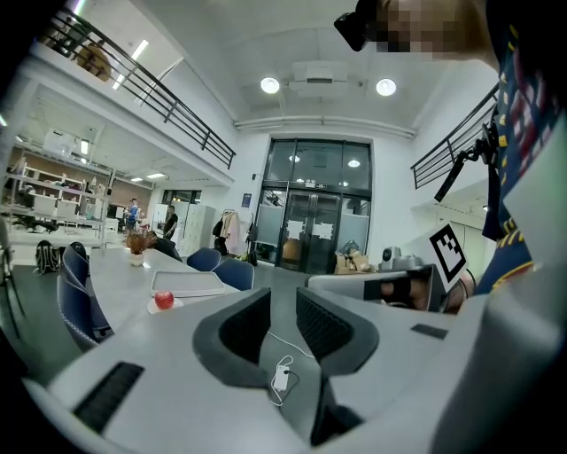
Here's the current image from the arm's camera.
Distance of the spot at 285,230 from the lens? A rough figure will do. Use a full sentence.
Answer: The range from the camera to the spot at 285,230 is 4.0 m.
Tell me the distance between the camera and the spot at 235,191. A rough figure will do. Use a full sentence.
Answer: Along the camera's viewing axis, the spot at 235,191 is 4.2 m out.
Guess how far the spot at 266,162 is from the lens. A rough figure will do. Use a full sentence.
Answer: The distance from the camera to the spot at 266,162 is 4.3 m.
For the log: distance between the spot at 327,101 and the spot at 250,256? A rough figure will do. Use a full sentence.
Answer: The distance from the spot at 327,101 to the spot at 250,256 is 5.5 m.
